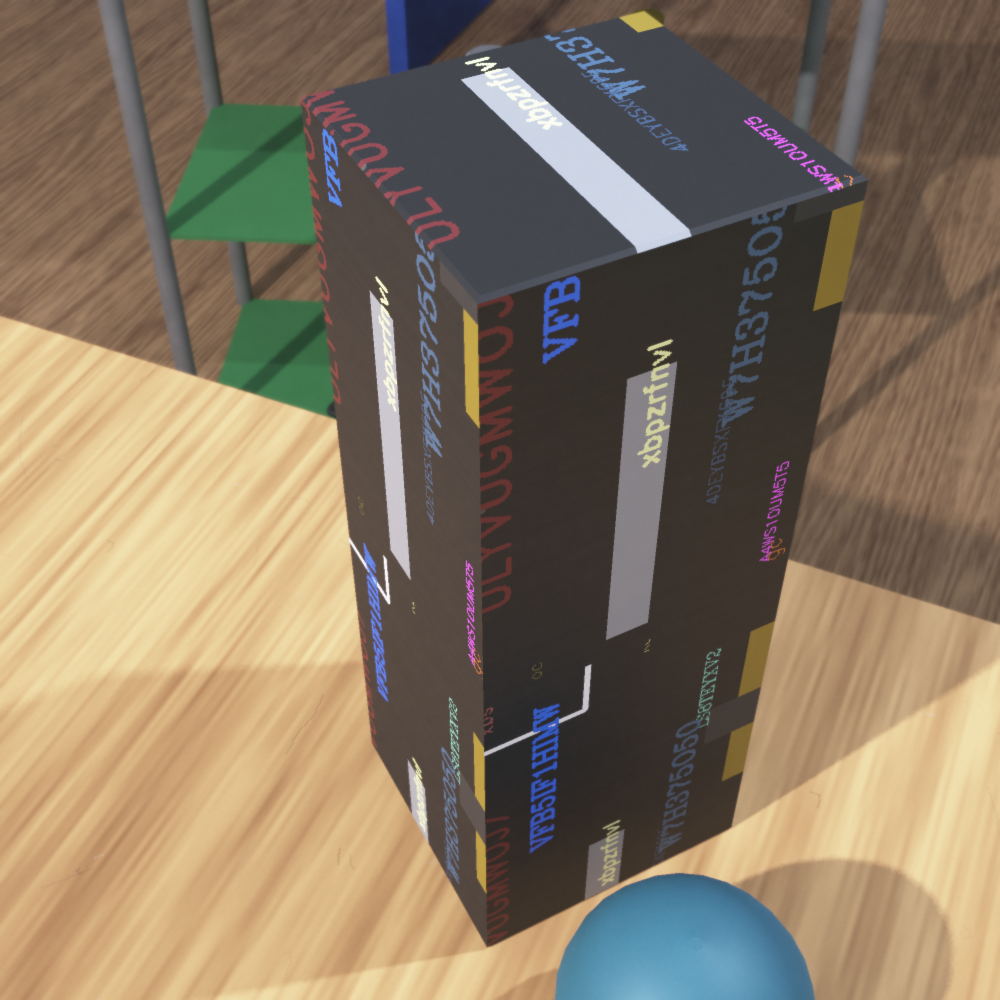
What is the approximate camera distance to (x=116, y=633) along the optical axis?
41.8 cm

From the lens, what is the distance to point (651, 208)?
0.224 m

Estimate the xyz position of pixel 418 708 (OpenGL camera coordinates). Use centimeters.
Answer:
(-1.9, -4.9, -32.6)

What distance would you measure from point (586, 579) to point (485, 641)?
0.074 ft

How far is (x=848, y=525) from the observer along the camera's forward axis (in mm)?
1537

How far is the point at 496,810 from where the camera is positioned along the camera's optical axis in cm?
30.5

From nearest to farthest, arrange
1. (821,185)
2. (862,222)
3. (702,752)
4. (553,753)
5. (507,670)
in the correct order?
(821,185) → (507,670) → (553,753) → (702,752) → (862,222)

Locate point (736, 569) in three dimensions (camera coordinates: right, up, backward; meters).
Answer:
(0.049, -0.014, -0.289)

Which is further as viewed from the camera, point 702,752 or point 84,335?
point 84,335

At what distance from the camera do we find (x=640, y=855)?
354mm

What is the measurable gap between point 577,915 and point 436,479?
15.0cm

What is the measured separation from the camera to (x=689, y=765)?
33.5cm

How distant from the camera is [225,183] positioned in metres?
1.506

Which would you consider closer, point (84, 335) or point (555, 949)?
point (555, 949)

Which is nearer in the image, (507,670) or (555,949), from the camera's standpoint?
(507,670)

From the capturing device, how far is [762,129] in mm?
242

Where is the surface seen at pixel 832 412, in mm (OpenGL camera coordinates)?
(398, 105, -1672)

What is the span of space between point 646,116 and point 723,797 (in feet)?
0.601

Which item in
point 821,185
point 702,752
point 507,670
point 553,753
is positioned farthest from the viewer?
point 702,752

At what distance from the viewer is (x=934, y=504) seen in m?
1.560

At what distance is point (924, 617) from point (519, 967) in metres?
0.167

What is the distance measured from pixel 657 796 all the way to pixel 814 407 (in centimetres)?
11.7
